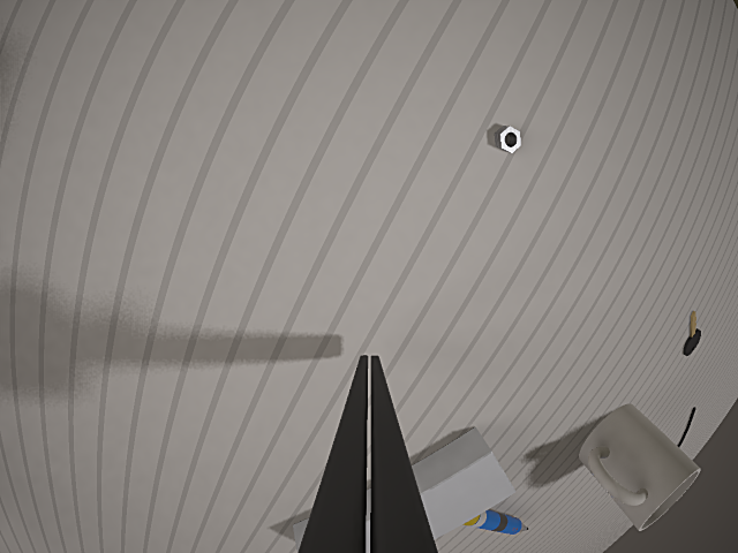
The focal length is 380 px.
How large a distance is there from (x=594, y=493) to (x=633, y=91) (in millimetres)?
414

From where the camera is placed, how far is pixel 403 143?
133 mm

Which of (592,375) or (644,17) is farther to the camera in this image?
(592,375)

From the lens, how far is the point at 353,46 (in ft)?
0.375

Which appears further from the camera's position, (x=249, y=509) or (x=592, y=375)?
(x=592, y=375)

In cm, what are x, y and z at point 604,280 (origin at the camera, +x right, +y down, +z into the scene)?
(13.6, 0.2, 19.0)

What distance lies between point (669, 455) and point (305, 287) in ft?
0.951

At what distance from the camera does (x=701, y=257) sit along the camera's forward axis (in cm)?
21.8

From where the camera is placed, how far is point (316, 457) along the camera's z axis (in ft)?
0.607

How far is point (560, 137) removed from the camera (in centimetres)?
14.7

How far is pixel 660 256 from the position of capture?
199mm

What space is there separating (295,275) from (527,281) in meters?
0.110

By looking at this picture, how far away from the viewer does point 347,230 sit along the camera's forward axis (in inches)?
5.55

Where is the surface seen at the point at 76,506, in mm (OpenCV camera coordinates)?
(-192, 151, 163)

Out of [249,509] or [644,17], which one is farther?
[249,509]

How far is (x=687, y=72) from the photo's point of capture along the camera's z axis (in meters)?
0.151

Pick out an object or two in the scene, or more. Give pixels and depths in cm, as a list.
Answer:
- mug [637,464]: 21.1 cm
- box [451,485]: 19.1 cm
- marker [497,522]: 25.0 cm
- nut [513,138]: 14.0 cm
- key [692,336]: 25.3 cm

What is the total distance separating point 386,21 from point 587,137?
107 mm
